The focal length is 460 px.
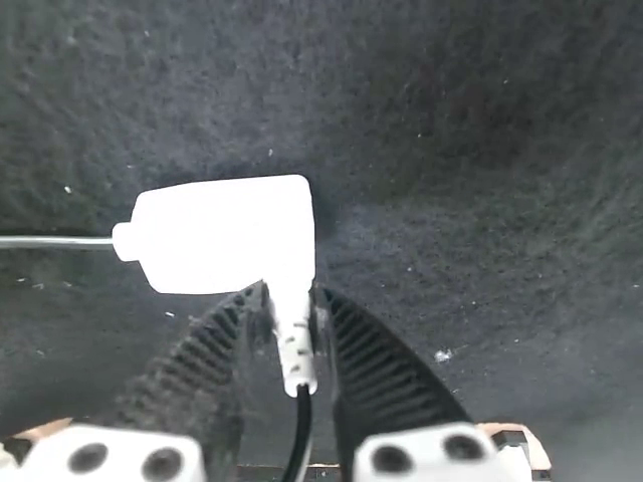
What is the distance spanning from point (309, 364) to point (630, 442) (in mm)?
246

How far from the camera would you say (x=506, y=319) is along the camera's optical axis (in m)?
0.182

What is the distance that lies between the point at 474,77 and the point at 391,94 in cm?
2.1

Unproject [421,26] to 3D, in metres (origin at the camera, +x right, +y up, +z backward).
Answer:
(0.025, 0.048, -0.107)

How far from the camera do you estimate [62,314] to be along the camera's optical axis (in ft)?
0.551

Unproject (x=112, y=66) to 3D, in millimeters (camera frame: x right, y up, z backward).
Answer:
(-49, 40, -109)

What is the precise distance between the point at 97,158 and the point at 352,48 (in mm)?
74

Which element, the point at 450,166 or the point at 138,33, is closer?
the point at 138,33

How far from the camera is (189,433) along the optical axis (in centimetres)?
7.9

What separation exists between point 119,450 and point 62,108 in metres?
0.085

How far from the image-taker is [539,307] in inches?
7.00

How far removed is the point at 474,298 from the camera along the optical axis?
173 millimetres

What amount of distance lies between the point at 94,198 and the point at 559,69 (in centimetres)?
13.1

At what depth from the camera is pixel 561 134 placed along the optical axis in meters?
0.127

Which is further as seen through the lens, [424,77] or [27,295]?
[27,295]

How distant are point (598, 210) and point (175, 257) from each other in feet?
0.432

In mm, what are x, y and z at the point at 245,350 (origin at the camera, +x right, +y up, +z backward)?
(-16, -27, -106)

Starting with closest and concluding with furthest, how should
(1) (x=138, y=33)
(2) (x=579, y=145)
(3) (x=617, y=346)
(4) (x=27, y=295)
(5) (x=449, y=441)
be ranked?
(5) (x=449, y=441) → (1) (x=138, y=33) → (2) (x=579, y=145) → (4) (x=27, y=295) → (3) (x=617, y=346)

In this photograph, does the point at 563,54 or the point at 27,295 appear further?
the point at 27,295

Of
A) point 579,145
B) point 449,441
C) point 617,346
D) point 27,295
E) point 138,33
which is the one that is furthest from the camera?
point 617,346

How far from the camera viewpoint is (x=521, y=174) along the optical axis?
0.136 metres

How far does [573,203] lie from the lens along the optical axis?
0.471 feet

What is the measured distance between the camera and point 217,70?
11.1 centimetres
